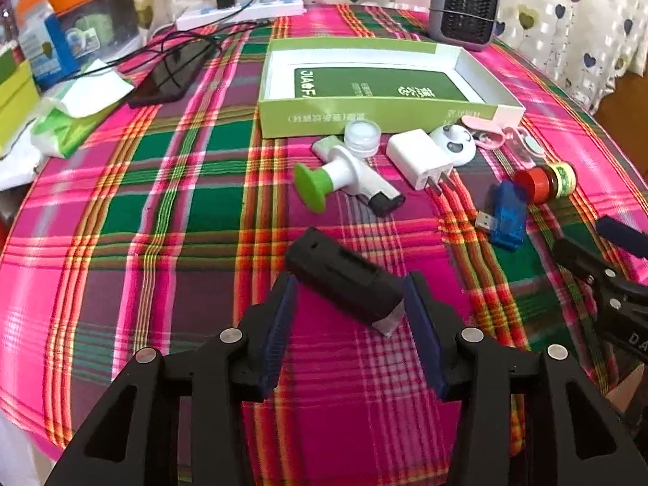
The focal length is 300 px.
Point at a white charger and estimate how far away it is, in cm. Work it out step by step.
Position in the image: (419, 159)
Endpoints: (399, 133), (438, 181)
Apparent span = sqrt((438 - 399)^2 + (181 - 133)^2) = 62 px
Actual span ≈ 4.4 cm
Depth = focal length * actual span / apparent span = 300 * 4.4 / 62 = 21.3 cm
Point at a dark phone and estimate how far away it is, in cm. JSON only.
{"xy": [176, 72], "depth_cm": 28.9}
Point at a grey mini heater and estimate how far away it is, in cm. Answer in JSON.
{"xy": [464, 0], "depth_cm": 35.3}
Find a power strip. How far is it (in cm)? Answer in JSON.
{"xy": [286, 7], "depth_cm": 45.8}
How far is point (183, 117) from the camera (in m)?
0.24
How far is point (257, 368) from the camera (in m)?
0.07
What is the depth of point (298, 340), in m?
0.13
